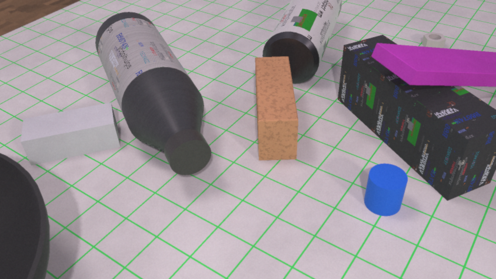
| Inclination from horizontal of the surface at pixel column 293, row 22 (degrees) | 6 |
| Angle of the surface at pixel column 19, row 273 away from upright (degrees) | 50 |
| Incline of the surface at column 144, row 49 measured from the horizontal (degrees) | 2 |
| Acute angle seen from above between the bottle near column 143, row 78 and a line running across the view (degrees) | 66 |
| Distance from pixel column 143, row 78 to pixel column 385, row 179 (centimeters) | 18.6 |
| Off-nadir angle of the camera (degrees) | 50 |
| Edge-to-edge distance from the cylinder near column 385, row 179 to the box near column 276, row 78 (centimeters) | 5.9 |
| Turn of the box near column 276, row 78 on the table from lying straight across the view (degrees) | 89 |
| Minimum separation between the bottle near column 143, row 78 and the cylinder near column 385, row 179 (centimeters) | 10.7 |
